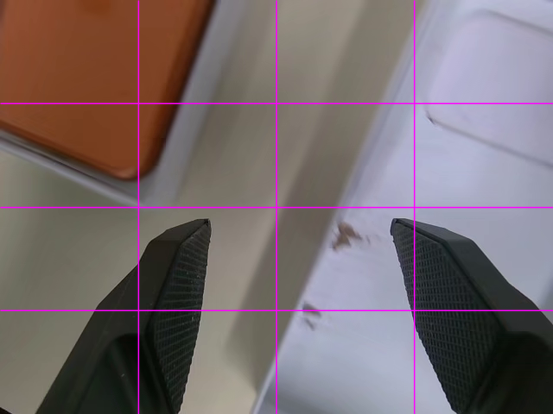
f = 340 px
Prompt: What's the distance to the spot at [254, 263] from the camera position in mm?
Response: 145 millimetres

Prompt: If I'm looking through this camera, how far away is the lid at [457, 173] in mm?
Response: 133 millimetres

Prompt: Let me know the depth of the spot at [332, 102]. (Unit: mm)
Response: 137 millimetres

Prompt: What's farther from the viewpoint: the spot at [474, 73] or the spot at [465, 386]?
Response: the spot at [474, 73]

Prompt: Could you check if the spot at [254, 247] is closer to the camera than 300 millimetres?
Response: yes

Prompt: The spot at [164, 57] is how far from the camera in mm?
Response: 125 millimetres

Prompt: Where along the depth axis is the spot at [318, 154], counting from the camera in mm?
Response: 139 millimetres

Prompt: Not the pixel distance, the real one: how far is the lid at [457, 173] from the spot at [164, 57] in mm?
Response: 120 millimetres

